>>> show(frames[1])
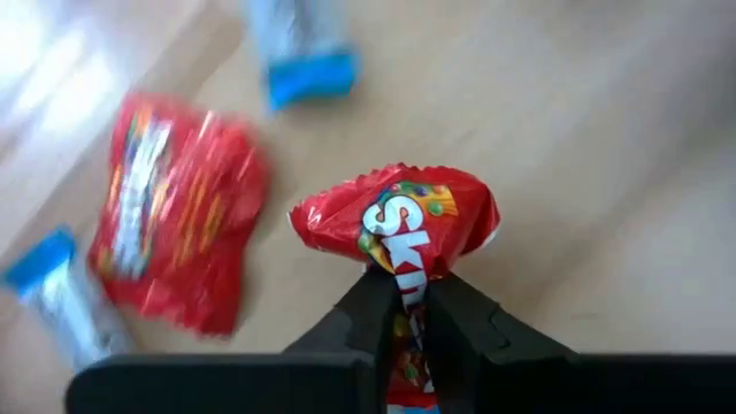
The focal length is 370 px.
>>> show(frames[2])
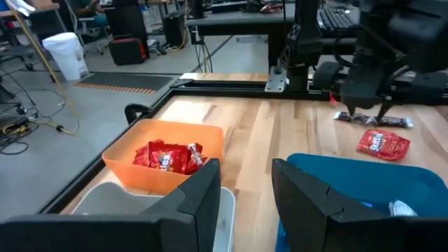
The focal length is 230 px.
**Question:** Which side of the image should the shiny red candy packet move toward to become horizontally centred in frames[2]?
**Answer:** left

